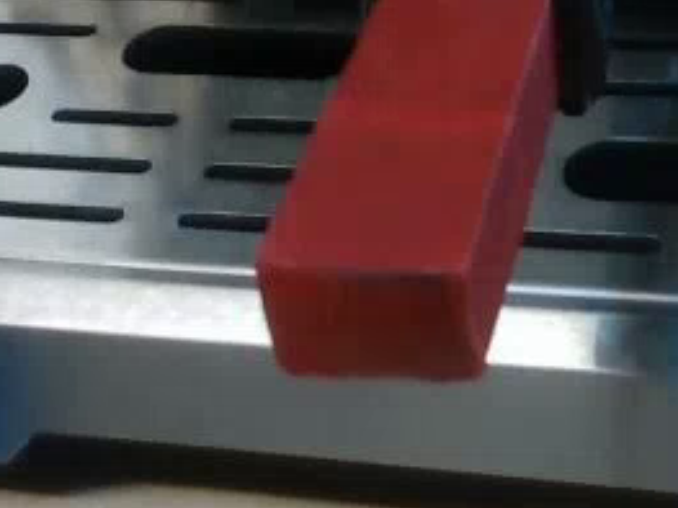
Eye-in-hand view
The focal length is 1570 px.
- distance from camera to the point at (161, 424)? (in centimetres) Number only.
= 31.7
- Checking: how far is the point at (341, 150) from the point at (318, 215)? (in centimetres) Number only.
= 1.0
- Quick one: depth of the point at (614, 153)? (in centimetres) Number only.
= 31.6
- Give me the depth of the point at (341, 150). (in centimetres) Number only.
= 16.0
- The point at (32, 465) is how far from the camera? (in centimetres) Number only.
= 35.6
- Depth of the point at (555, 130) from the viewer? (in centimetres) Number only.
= 32.1
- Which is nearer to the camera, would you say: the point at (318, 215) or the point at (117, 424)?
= point at (318, 215)
